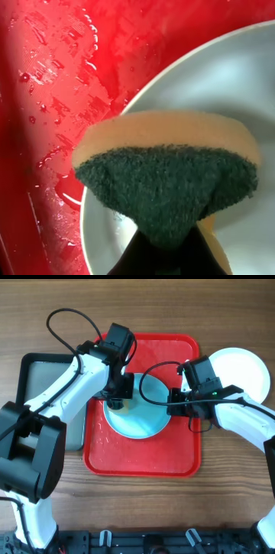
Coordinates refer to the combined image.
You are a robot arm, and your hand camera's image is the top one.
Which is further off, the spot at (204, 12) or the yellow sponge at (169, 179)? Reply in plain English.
When the spot at (204, 12) and the yellow sponge at (169, 179) are compared by camera distance, the farther is the spot at (204, 12).
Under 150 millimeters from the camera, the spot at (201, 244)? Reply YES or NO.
YES.
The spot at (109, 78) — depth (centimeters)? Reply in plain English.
From where the picture was taken, the spot at (109, 78) is about 11.2 centimeters away.
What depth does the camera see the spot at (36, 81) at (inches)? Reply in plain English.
The camera is separated from the spot at (36, 81) by 4.5 inches.
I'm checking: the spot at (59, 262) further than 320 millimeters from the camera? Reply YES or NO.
NO.
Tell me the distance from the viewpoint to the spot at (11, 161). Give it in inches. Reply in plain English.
The range from the camera to the spot at (11, 161) is 4.9 inches.
